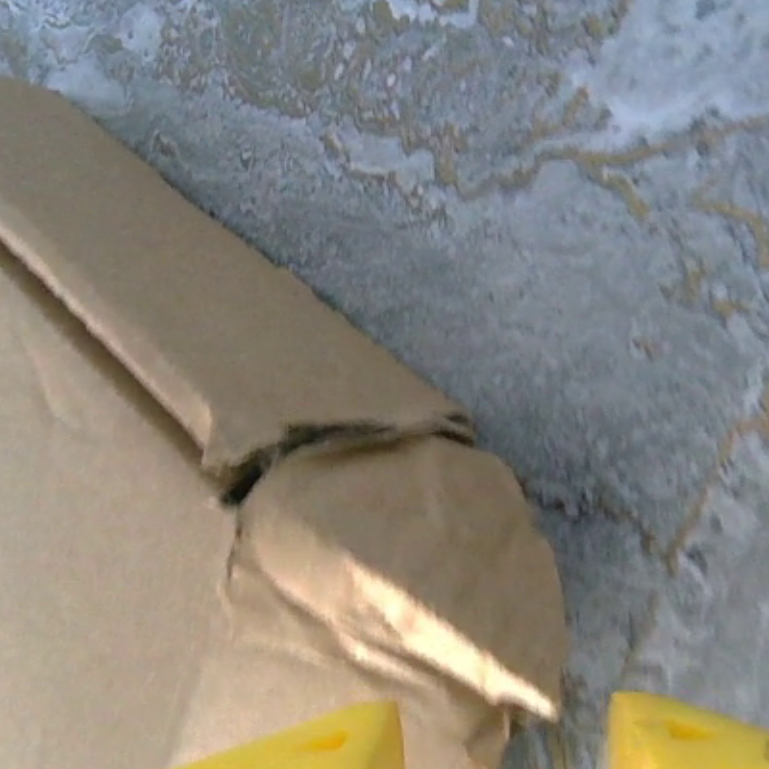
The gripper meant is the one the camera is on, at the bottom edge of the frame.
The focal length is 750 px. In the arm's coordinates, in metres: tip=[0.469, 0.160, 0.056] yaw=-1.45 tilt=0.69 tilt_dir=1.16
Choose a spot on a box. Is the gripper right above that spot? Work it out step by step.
Box: pixel (400, 583)
Going straight down, the gripper lands at: (549, 703)
Offset right in the picture ≈ -0.016 m
Offset up in the picture ≈ 0.017 m
Picture right, in the arm's axes = (cos(yaw), sin(yaw)) = (cos(-1.45), sin(-1.45)) = (0.121, -0.993)
Picture up, in the arm's axes = (-sin(yaw), cos(yaw)) = (0.993, 0.121)
Move = offset right × picture right + offset up × picture up = -0.016 × (0.121, -0.993) + 0.017 × (0.993, 0.121) = (0.015, 0.018) m
Goal = tip + move = (0.469, 0.160) + (0.015, 0.018) = (0.484, 0.178) m
Distance to move = √(0.015² + 0.018²) = 0.023 m
Lined up (within 0.02 m)? 0.023 ≥ 0.02, so no
